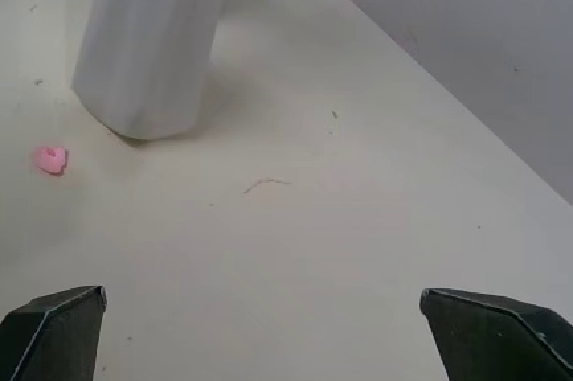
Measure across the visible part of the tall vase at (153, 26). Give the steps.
Real size ≈ 6.1 cm
Edge pixels: (91, 8), (212, 43)
Apparent size = √((212 − 91)² + (43 − 8)²) = 126 px
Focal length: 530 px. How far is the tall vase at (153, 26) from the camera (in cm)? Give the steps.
Depth = focal length × real size / apparent size = 530 × 6.1 / 126 = 25.7 cm
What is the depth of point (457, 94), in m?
0.46
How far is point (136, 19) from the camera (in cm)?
24.2
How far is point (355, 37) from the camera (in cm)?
42.3
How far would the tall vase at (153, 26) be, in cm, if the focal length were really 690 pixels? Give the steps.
Depth = focal length × real size / apparent size = 690 × 6.1 / 126 = 33.4 cm
